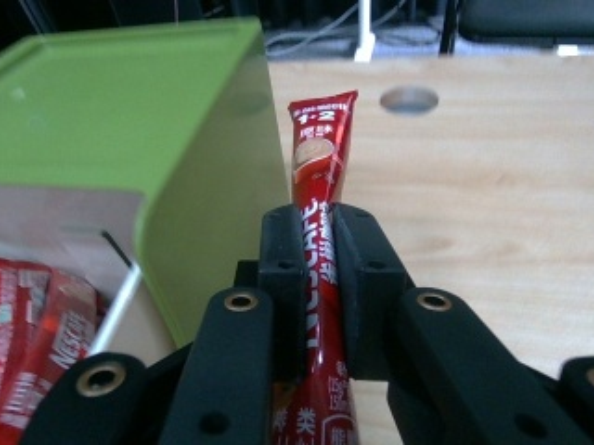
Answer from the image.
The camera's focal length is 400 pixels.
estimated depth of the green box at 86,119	14 cm
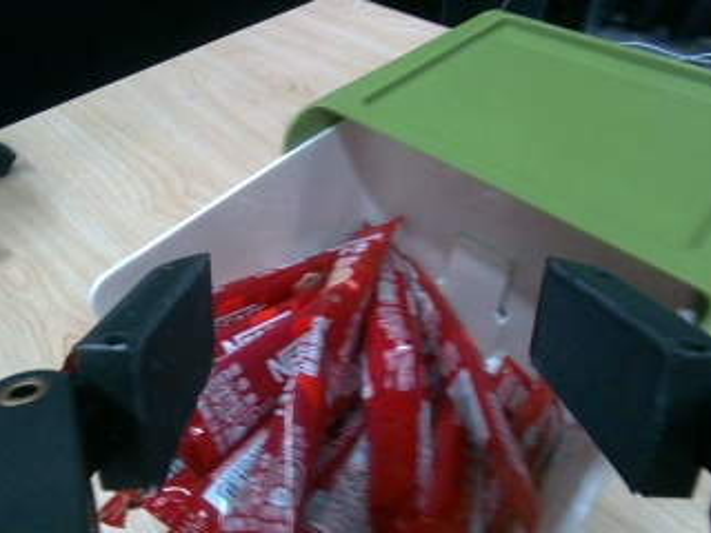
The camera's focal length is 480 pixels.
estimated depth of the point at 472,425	13 cm
